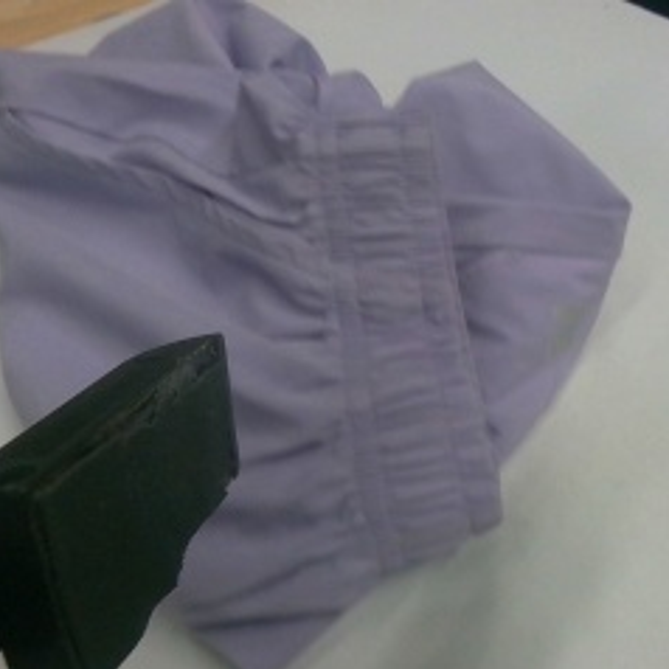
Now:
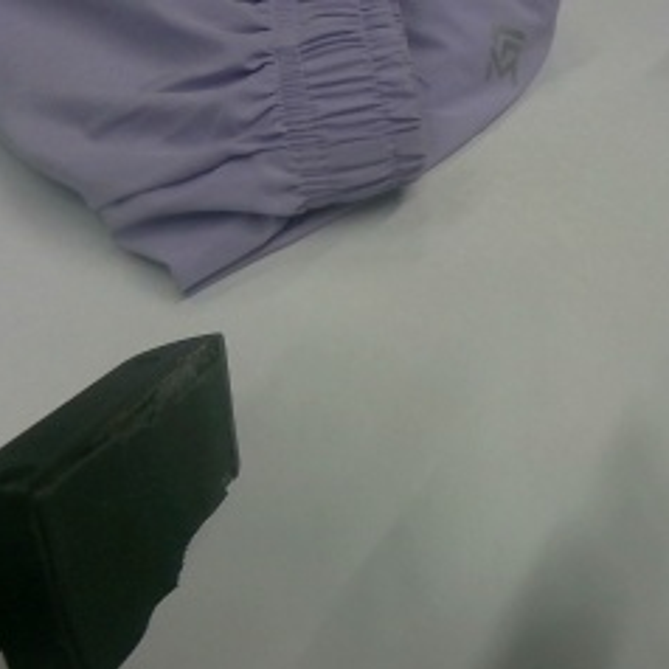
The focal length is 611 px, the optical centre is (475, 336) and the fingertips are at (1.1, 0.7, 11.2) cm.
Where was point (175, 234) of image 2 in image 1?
[254, 634]
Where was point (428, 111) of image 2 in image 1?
[490, 407]
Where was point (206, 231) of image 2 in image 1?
[285, 629]
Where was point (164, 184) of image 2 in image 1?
[244, 589]
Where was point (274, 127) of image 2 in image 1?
[353, 520]
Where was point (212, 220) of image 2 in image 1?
[290, 621]
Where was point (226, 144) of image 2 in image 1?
[307, 545]
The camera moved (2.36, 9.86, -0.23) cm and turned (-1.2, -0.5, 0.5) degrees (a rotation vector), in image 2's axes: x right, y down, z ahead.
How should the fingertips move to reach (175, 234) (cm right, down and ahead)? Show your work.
Match in image 1: (254, 634)
Lens distortion: small
With the camera's turn undone = (254, 634) rotated by (1.2, 0.5, -0.5) degrees = (265, 619)
Disparity in y = 619 - 234 = 385 px
Pixels from centre = 619 - 336 = 283 px
Depth = (focal length * move down - pixels from centre * move ahead) / disparity = (611 * 9.86 - 283 * (-0.23)) / 385 = (6024.46 - (-65.09)) / 385 = 6089.55 / 385 = 15.8 cm
Right of the camera = (x - centre x) * depth / focal length = (175 - 475) * 15.8 / 611 = -7.8 cm
Down from the camera = (y - centre y) * depth / focal length = (234 - 336) * 15.8 / 611 = -2.6 cm
From the fingertips = (right, down, depth) - fingertips = (-7.8, -2.6, 15.8) - (1.1, 0.7, 11.2) = (-8.9, -3.3, 4.6) cm
Would closing now pinch that exact spot? no
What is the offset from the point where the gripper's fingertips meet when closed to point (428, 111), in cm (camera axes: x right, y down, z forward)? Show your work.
Match in image 1: (490, 407)
Lens distortion: small
With the camera's turn undone = (490, 407) rotated by (1.2, 0.5, -0.5) degrees = (496, 394)
Disparity in y = 394 - 111 = 283 px
Pixels from centre = 394 - 336 = 58 px
Depth = (focal length * move down - pixels from centre * move ahead) / disparity = (611 * 9.86 - 58 * (-0.23)) / 283 = (6024.46 - (-13.34)) / 283 = 6037.8 / 283 = 21.3 cm
Right of the camera = (x - centre x) * depth / focal length = (428 - 475) * 21.3 / 611 = -1.6 cm
Down from the camera = (y - centre y) * depth / focal length = (111 - 336) * 21.3 / 611 = -7.8 cm
From the fingertips = (right, down, depth) - fingertips = (-1.6, -7.8, 21.3) - (1.1, 0.7, 11.2) = (-2.7, -8.5, 10.1) cm
Would closing now pinch that exact spot? no
